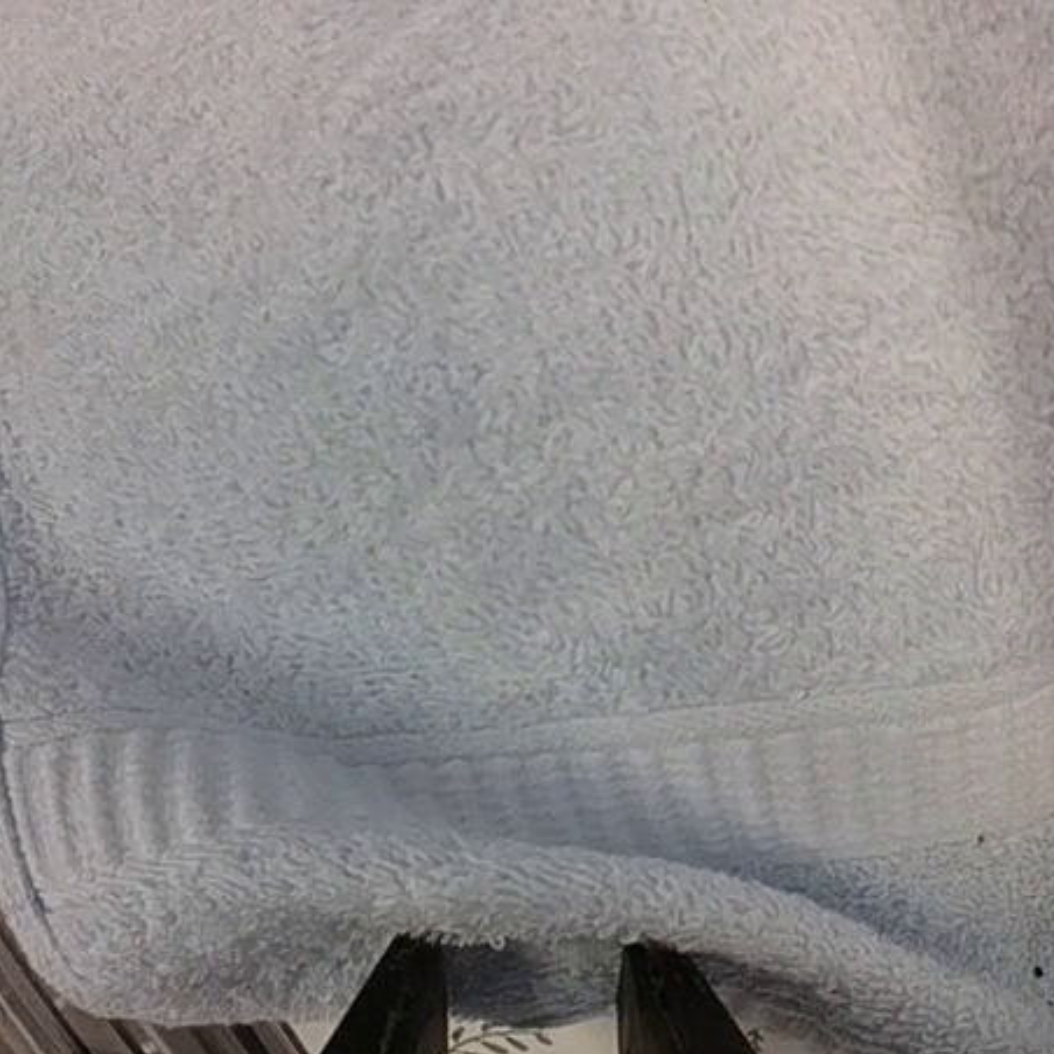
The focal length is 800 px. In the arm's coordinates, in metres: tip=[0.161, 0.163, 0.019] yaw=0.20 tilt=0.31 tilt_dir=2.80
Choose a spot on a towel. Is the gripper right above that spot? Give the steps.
Towel: pixel (593, 476)
Where the gripper would land: (533, 956)
Gap right in the picture ≈ 0.005 m
Gap up in the picture ≈ 0.060 m
Picture right, in the arm's axes = (cos(yaw), sin(yaw)) = (cos(0.20), sin(0.20)) = (0.980, 0.199)
Picture up, in the arm's axes = (-sin(yaw), cos(yaw)) = (-0.199, 0.980)
Move = gap right × picture right + gap up × picture up = 0.005 × (0.980, 0.199) + 0.060 × (-0.199, 0.980) = (-0.007, 0.060) m
Target = tip + move = (0.161, 0.163) + (-0.007, 0.060) = (0.154, 0.223) m
Length of the move = √((-0.007)² + 0.060²) = 0.060 m
Lined up (within 0.02 m)? 0.060 ≥ 0.02, so no
